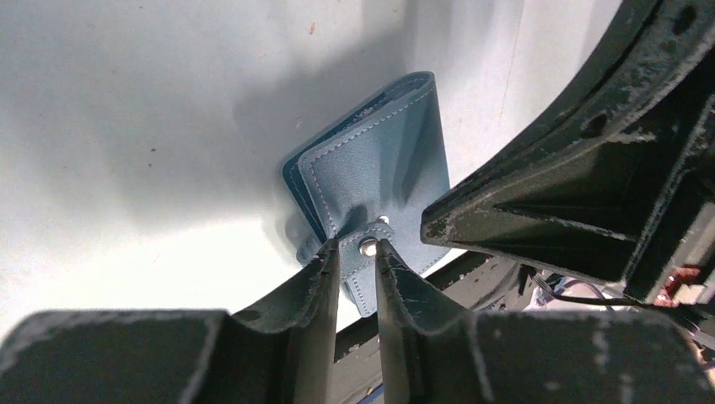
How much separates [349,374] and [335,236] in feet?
0.401

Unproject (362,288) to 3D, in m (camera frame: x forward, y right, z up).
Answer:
(0.178, 0.001, -0.042)

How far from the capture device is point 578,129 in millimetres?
119

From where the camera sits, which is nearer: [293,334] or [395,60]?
[293,334]

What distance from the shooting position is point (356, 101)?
0.152m

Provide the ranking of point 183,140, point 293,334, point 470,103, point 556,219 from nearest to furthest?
point 293,334
point 183,140
point 556,219
point 470,103

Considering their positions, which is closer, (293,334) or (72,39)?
(293,334)

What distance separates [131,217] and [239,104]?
0.050 m

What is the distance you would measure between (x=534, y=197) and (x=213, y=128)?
0.120 meters

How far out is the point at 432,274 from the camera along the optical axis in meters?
0.257

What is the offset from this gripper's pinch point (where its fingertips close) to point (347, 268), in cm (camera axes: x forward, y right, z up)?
(1.3, -0.4, -1.1)

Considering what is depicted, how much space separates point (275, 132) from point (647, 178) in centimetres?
12.9

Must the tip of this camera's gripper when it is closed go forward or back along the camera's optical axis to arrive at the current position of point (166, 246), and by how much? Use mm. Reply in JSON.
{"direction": "back", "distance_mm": 24}

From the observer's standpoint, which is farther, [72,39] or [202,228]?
[202,228]

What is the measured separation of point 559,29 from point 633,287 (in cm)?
17.6

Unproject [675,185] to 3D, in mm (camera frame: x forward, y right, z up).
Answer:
(112, 98, 5)

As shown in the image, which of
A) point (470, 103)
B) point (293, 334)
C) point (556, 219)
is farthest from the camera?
point (470, 103)

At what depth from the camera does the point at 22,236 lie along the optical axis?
0.323 ft

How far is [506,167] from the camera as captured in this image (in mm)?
139

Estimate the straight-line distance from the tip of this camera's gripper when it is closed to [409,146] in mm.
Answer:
51

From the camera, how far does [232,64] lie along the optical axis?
116mm

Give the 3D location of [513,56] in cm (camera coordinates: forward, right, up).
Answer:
(21.2, 9.0, 8.6)

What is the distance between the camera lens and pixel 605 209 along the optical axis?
0.136m

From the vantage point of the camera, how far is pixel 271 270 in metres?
0.159

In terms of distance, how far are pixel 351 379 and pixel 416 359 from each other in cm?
20.6

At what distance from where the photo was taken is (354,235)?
0.155 metres

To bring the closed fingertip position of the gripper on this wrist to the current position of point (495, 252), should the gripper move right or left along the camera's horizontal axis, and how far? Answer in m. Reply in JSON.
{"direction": "right", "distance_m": 0.060}
